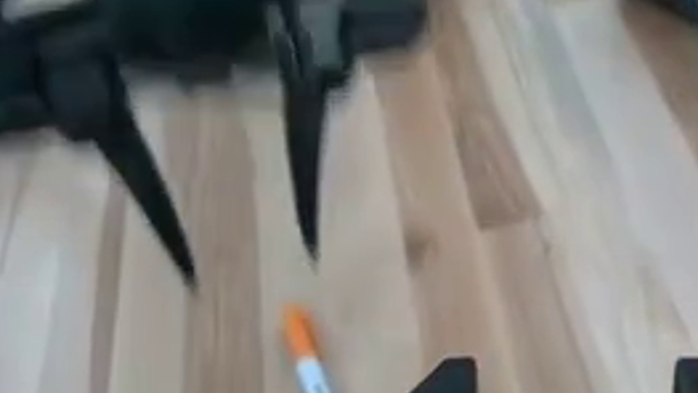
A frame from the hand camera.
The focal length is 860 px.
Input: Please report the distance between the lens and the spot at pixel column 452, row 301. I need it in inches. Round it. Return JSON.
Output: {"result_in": 18}
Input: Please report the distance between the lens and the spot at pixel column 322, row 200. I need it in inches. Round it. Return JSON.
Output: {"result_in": 22}
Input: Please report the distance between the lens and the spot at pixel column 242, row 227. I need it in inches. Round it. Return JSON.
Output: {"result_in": 22}
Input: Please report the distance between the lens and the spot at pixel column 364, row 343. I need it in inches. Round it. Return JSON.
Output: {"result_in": 18}
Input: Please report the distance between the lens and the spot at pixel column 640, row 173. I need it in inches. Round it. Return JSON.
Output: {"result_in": 19}
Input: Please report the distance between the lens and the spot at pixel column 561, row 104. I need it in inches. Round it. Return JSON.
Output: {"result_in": 21}
